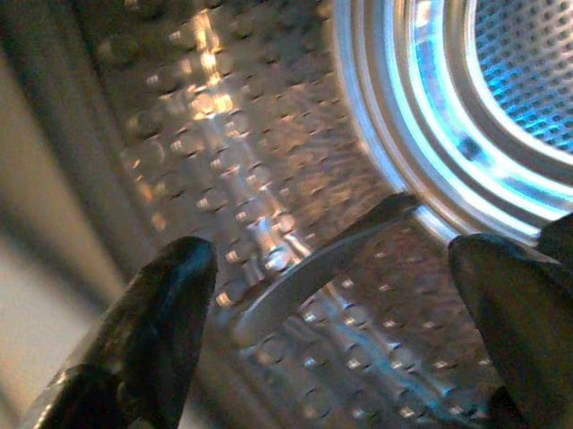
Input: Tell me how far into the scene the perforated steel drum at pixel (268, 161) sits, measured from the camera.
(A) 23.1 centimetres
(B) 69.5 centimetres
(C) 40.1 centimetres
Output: C
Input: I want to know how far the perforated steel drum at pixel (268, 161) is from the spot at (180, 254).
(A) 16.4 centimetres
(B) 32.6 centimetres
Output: B
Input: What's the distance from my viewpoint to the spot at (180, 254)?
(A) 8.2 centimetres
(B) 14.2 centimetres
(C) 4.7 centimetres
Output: A
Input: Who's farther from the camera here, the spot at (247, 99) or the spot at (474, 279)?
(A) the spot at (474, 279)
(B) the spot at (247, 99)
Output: B
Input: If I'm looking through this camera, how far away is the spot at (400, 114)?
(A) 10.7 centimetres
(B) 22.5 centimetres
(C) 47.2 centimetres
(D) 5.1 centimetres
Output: C
